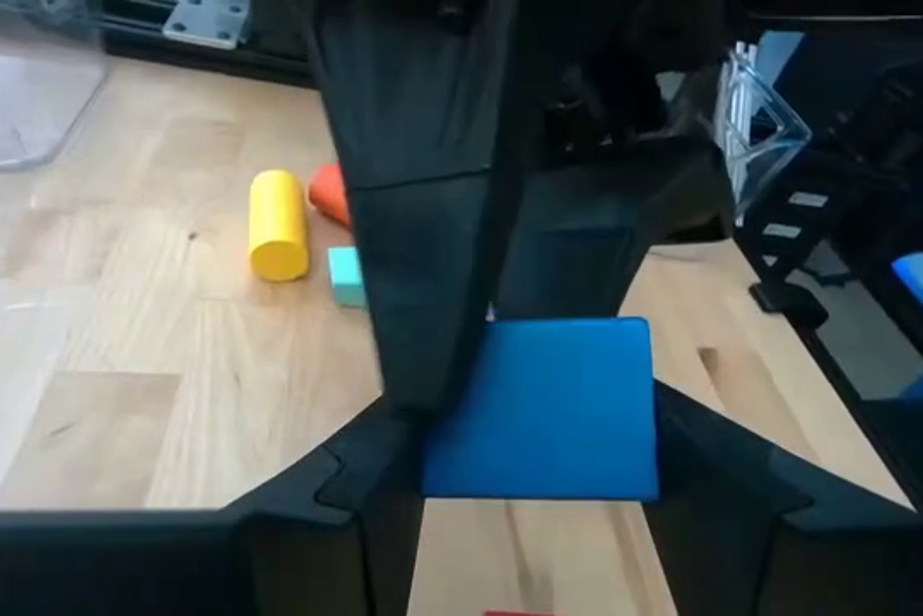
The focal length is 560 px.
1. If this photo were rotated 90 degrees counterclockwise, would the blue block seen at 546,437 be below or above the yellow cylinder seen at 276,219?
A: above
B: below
A
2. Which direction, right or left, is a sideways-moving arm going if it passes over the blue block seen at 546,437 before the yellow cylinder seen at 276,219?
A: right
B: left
B
